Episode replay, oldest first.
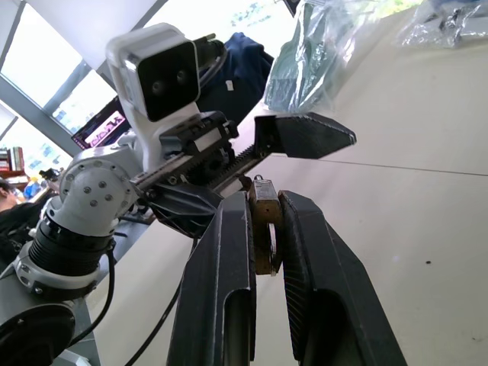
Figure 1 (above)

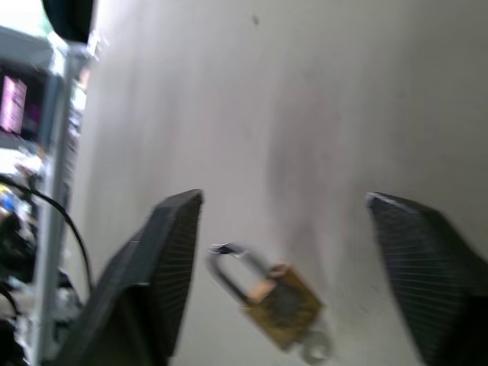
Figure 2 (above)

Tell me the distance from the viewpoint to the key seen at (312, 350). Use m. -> 0.109
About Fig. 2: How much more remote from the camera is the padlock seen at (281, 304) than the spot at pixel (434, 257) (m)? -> 0.042
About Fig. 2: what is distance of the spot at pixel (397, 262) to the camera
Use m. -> 0.079
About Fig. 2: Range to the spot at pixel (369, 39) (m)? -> 0.102
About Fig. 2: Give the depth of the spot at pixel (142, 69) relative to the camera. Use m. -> 0.275
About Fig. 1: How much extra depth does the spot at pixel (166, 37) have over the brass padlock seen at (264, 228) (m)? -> 0.074
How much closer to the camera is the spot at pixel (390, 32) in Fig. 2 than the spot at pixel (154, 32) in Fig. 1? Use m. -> 0.068
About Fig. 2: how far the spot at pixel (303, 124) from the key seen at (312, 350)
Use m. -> 0.086
